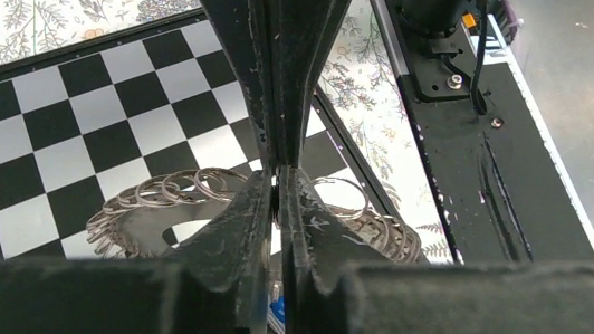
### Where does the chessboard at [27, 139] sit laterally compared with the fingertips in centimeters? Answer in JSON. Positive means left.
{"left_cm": 19.4}

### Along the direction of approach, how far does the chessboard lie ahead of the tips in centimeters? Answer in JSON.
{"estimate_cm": 13.7}

